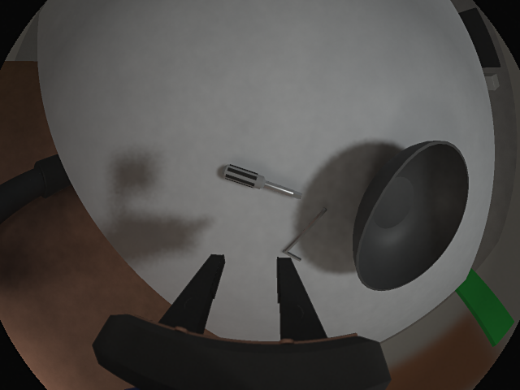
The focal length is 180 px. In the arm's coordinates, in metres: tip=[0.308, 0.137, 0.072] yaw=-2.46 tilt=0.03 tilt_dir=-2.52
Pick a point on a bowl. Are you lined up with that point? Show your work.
Bowl: at (409, 214)
Spot straight below the gripper: (256, 195)
Offset right in the image ≈ 0.230 m
Offset up in the image ≈ -0.029 m
Image right, in the arm's axes = (cos(yaw), sin(yaw)) = (cos(-2.46), sin(-2.46)) = (-0.777, -0.630)
Image up, in the arm's axes = (-sin(yaw), cos(yaw)) = (0.630, -0.777)
Move = offset right × image right + offset up × image up = 0.230 × (-0.777, -0.630) + (-0.029) × (0.630, -0.777) = (-0.197, -0.122) m
New position = tip + move = (0.308, 0.137) + (-0.197, -0.122) = (0.111, 0.015) m
Length of the move = √((-0.197)² + (-0.122)²) = 0.232 m
Lined up (within 0.02 m)? 0.232 ≥ 0.02, so no
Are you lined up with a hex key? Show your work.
Hex key: at (301, 235)
Spot straight below the gripper: (256, 195)
Offset right in the image ≈ 0.056 m
Offset up in the image ≈ -0.051 m
Image right, in the arm's axes = (cos(yaw), sin(yaw)) = (cos(-2.46), sin(-2.46)) = (-0.777, -0.630)
Image up, in the arm's axes = (-sin(yaw), cos(yaw)) = (0.630, -0.777)
Move = offset right × image right + offset up × image up = 0.056 × (-0.777, -0.630) + (-0.051) × (0.630, -0.777) = (-0.076, 0.004) m
New position = tip + move = (0.308, 0.137) + (-0.076, 0.004) = (0.232, 0.141) m
Length of the move = √((-0.076)² + 0.004²) = 0.076 m
Lined up (within 0.02 m)? 0.076 ≥ 0.02, so no
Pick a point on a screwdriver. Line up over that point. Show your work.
Screwdriver: at (255, 180)
Spot straight below the gripper: (256, 195)
Offset right in the image ≈ 0.000 m
Offset up in the image ≈ 0.022 m
Image right, in the arm's axes = (cos(yaw), sin(yaw)) = (cos(-2.46), sin(-2.46)) = (-0.777, -0.630)
Image up, in the arm's axes = (-sin(yaw), cos(yaw)) = (0.630, -0.777)
Move = offset right × image right + offset up × image up = 0.000 × (-0.777, -0.630) + 0.022 × (0.630, -0.777) = (0.014, -0.017) m
New position = tip + move = (0.308, 0.137) + (0.014, -0.017) = (0.322, 0.120) m
Length of the move = √(0.014² + (-0.017)²) = 0.022 m
Lined up before moving (within 0.02 m)? 0.022 ≥ 0.02, so no
